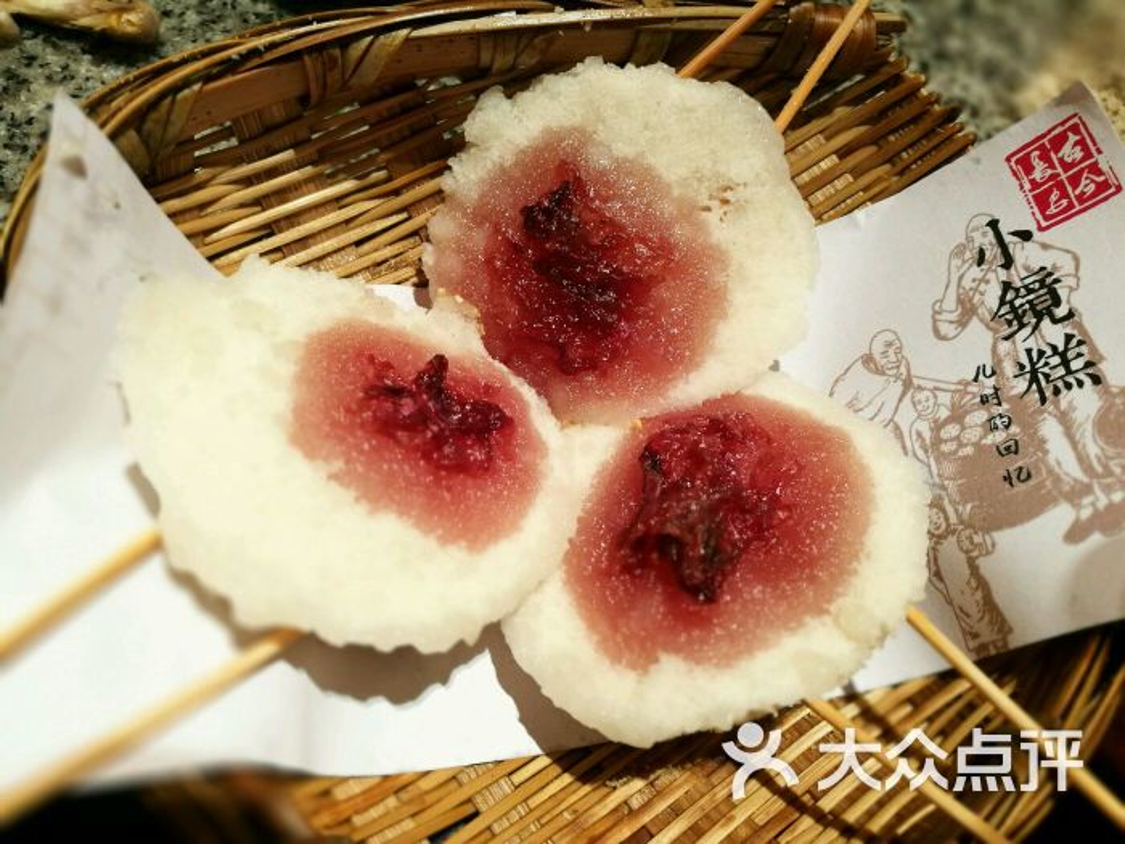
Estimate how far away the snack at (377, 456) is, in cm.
15.3
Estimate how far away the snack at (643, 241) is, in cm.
17.8
